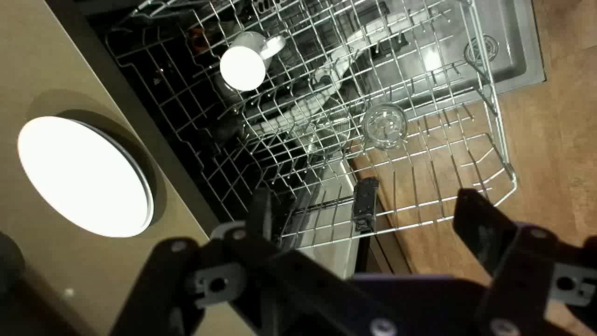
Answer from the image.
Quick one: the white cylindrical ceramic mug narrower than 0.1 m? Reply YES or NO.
YES
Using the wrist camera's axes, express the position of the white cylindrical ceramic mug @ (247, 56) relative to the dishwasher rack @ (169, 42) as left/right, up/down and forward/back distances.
0.181 m right, 0.066 m down and 0.114 m back
